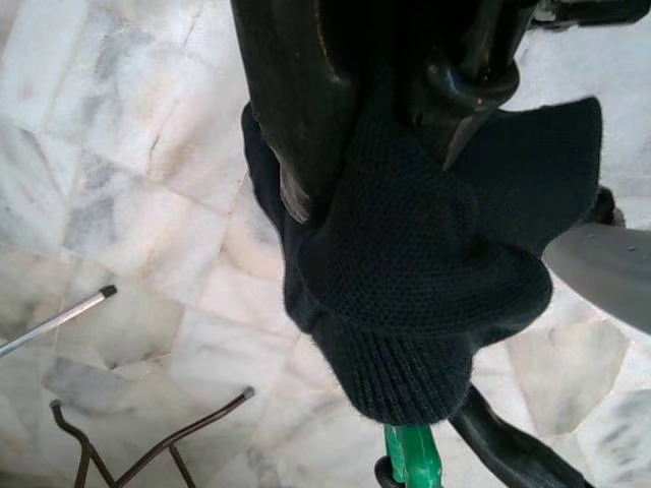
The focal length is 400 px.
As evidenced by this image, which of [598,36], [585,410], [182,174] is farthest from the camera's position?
[585,410]

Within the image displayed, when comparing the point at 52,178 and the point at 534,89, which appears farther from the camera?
the point at 52,178

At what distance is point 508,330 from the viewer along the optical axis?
0.250 feet

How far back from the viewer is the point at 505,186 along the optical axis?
0.104 m

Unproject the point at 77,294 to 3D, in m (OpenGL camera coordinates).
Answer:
(-0.595, -0.101, -0.974)

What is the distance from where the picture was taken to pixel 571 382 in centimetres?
97.0

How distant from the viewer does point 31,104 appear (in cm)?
80.7

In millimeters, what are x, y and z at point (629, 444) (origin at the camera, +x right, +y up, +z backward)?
(776, -491, -1029)

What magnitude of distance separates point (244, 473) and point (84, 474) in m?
0.454

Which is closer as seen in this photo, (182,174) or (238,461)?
(182,174)

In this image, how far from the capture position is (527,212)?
11.2cm

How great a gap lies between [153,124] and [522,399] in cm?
105.2

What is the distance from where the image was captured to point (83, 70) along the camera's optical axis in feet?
2.534

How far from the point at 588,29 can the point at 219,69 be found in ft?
2.099

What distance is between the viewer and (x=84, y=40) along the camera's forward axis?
74.9 cm

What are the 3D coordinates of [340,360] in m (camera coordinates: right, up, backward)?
(0.003, -0.019, -0.072)

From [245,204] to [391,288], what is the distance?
82.0 centimetres

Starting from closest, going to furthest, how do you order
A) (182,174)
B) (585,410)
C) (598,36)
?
(598,36) → (182,174) → (585,410)

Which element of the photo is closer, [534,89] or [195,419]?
[534,89]

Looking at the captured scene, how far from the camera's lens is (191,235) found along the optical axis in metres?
0.890

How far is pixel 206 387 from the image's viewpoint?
1.057m

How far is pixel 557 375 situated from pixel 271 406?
2.354 ft

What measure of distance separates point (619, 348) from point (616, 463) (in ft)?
1.218
